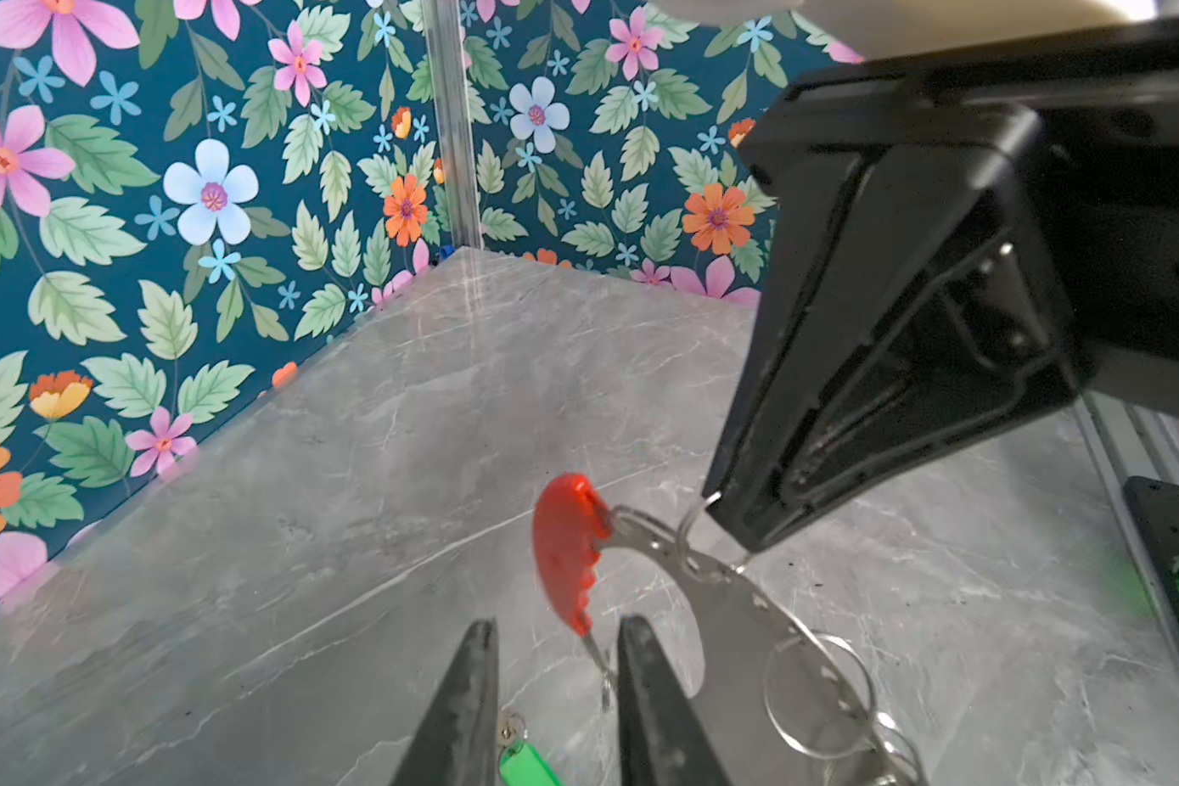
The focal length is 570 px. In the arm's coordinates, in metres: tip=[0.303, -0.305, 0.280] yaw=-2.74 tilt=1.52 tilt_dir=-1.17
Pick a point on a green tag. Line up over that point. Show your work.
Green tag: at (528, 777)
Spot straight below the gripper: below the picture
Error right in the picture ≈ -0.027 m
Error up in the picture ≈ 0.097 m
Picture right, in the arm's axes = (cos(yaw), sin(yaw)) = (cos(-2.74), sin(-2.74)) = (-0.920, -0.391)
Picture up, in the arm's axes = (-sin(yaw), cos(yaw)) = (0.391, -0.920)
Move = error right × picture right + error up × picture up = -0.027 × (-0.920, -0.391) + 0.097 × (0.391, -0.920) = (0.063, -0.079) m
Goal = tip + move = (0.303, -0.305) + (0.063, -0.079) = (0.366, -0.384) m
Length of the move = √(0.063² + (-0.079)²) = 0.101 m
Lined up before the move (within 0.02 m)? 0.101 ≥ 0.02, so no
